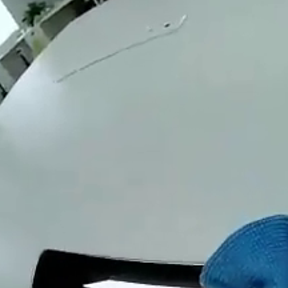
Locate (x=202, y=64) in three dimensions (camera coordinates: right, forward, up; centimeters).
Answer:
(6.1, 30.8, 9.0)

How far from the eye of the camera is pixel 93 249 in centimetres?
21.8

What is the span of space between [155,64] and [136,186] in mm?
190

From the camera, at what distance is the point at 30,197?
0.33 meters

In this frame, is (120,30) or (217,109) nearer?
(217,109)

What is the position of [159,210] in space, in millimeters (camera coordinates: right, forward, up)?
(10, 206, -48)

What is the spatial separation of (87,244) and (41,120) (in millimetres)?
300

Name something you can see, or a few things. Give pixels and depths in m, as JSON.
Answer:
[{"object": "cloth", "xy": [282, 262], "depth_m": 0.095}]

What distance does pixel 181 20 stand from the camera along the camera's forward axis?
43.7 cm

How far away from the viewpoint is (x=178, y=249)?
0.573 ft

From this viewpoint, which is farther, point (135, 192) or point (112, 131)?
point (112, 131)

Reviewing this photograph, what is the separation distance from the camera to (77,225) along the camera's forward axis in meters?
0.25

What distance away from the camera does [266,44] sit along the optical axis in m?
0.28

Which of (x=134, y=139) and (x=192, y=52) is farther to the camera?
(x=192, y=52)

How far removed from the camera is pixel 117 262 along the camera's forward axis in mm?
191

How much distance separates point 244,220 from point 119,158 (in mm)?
145

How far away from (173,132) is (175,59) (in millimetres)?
136

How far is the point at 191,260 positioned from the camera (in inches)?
6.46
